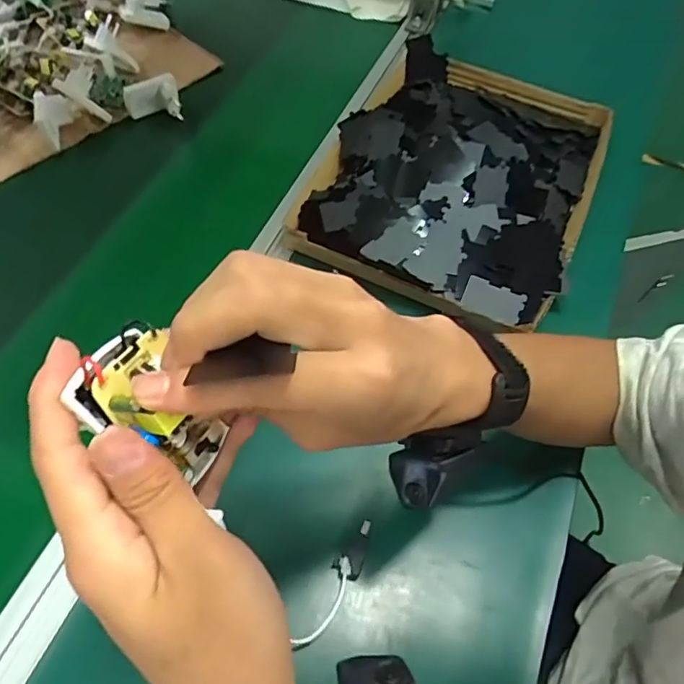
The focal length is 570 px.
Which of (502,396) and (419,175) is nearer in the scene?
(502,396)

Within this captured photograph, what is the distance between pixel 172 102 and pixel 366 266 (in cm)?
33.4

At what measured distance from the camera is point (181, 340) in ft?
0.619

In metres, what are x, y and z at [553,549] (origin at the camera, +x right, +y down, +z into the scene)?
(0.157, 0.154, 0.425)

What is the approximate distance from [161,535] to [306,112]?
1182 millimetres

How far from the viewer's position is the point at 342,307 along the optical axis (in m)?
0.201

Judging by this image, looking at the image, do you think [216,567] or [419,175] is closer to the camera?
[216,567]

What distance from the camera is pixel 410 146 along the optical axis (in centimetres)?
57.3

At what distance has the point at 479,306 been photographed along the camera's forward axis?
502mm

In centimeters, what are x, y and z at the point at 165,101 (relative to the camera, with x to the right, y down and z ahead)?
(-20.4, -27.9, 66.4)

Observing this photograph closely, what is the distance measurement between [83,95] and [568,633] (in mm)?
748

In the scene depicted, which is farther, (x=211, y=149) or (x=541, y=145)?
(x=211, y=149)

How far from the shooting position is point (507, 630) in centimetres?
39.2

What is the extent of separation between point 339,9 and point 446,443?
29.54 inches

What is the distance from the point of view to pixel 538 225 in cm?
55.5

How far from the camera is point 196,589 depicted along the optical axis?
178 mm

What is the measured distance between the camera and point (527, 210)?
1.826ft

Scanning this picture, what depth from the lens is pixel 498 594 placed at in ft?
1.319

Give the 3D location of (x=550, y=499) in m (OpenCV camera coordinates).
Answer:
(0.161, 0.122, 0.443)

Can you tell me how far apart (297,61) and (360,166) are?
1.904 feet

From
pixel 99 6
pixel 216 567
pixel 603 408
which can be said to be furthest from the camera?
pixel 99 6

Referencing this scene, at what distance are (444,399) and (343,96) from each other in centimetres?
100.0

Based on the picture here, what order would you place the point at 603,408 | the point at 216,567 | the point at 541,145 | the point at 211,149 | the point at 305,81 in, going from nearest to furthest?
the point at 216,567
the point at 603,408
the point at 541,145
the point at 211,149
the point at 305,81
